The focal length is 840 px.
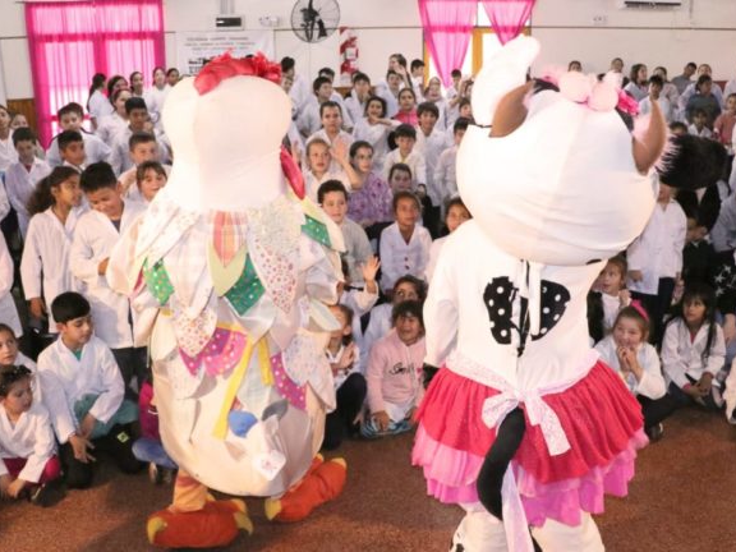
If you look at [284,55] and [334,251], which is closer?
[334,251]

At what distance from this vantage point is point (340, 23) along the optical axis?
10.6 meters

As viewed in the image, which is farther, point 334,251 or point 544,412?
point 334,251

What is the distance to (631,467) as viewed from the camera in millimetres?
2121

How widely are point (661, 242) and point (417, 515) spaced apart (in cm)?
196

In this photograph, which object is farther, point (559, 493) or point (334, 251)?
point (334, 251)

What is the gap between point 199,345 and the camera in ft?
7.55

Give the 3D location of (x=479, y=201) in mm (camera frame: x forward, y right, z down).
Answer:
(1857, 248, -166)

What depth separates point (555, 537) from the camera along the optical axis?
209 cm

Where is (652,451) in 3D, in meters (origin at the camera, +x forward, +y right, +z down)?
(3.27, 1.12, 0.69)

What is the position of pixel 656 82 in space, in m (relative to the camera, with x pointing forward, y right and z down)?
(8.86, 3.06, -2.06)

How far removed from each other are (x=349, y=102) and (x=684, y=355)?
16.7 ft

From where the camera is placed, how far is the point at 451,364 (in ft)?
6.91

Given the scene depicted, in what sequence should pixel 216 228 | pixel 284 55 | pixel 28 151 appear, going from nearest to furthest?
pixel 216 228 → pixel 28 151 → pixel 284 55

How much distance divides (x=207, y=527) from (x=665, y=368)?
2.22m

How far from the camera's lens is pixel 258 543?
8.83ft

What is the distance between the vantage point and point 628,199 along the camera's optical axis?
70.7 inches

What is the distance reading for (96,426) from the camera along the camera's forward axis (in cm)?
325

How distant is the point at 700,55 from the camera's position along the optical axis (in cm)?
1177

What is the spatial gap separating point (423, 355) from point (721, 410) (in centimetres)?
134

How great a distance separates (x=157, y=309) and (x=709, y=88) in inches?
335

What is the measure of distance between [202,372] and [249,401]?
155 millimetres

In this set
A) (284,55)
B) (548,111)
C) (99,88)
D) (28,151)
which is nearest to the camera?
(548,111)
